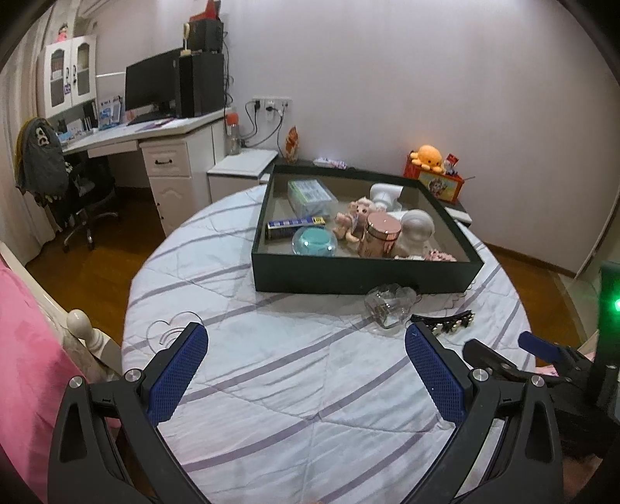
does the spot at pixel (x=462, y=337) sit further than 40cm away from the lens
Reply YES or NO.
NO
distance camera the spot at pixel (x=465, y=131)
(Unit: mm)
approximately 1068mm
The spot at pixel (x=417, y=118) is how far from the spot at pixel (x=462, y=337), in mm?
approximately 1346mm
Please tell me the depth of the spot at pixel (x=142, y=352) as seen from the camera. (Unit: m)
approximately 0.178m
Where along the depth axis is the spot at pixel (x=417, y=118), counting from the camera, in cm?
approximately 111.0cm
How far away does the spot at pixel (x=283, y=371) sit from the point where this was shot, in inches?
approximately 7.4in
